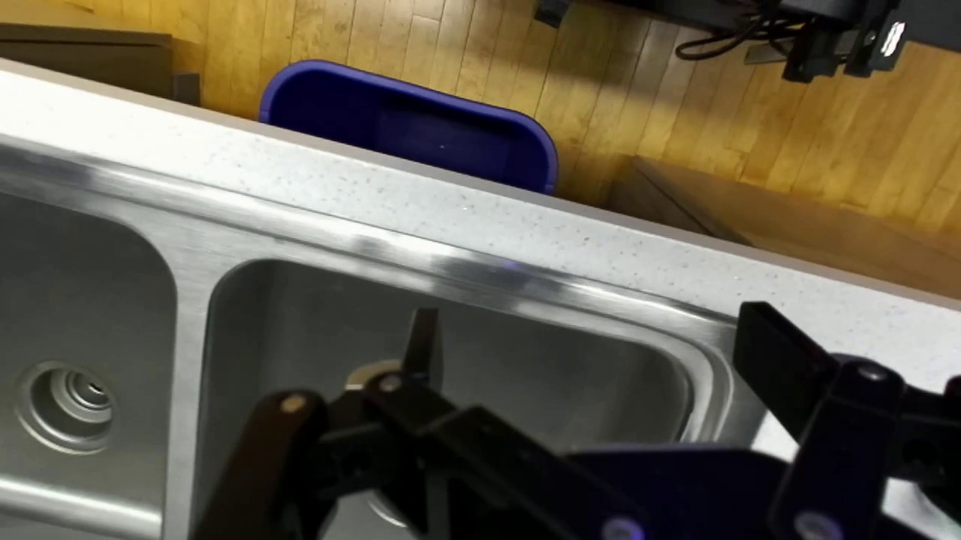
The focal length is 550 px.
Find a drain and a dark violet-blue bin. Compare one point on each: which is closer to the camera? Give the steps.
Drain: pixel (64, 406), depth ≈ 60.9 cm
Dark violet-blue bin: pixel (355, 107), depth ≈ 88.5 cm
Depths: 60.9 < 88.5
Answer: drain
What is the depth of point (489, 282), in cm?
36.9
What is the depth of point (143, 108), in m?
0.339
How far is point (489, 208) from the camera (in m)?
0.353
